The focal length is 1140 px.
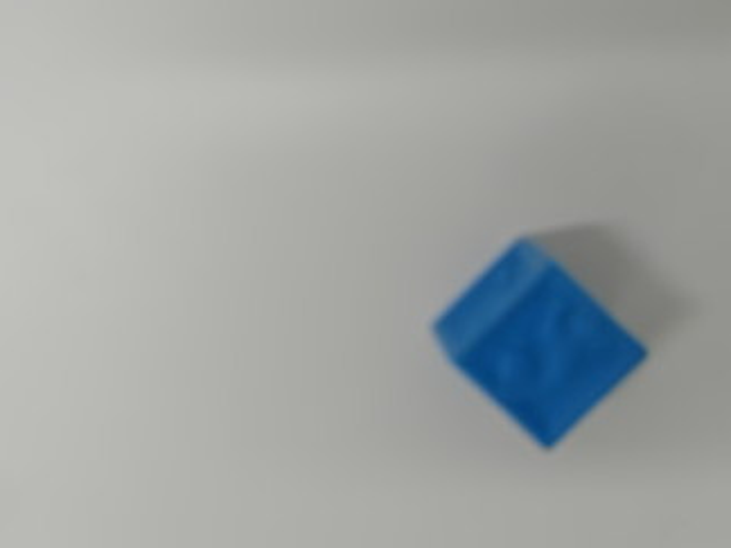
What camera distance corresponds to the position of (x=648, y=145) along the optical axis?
46.9 cm

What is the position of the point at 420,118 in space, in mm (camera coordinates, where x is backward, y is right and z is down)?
(-456, 22, -62)

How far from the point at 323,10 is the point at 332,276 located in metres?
0.106

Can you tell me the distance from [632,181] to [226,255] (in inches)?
6.50

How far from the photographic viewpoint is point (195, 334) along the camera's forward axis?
0.468 meters

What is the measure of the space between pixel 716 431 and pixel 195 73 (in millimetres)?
259

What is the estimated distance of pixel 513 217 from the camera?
0.469 m

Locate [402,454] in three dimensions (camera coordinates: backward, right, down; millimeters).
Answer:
(-486, 16, 76)

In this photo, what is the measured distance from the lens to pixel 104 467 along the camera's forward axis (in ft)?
1.563

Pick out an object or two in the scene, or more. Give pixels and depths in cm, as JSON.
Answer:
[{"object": "blue cube", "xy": [540, 341], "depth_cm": 41.6}]

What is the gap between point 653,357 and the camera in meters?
0.480

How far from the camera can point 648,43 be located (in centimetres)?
46.0

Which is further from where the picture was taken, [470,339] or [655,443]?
[655,443]

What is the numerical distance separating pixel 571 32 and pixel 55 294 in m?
0.229

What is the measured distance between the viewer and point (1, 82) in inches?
16.90

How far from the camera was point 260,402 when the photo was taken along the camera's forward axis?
0.477 m
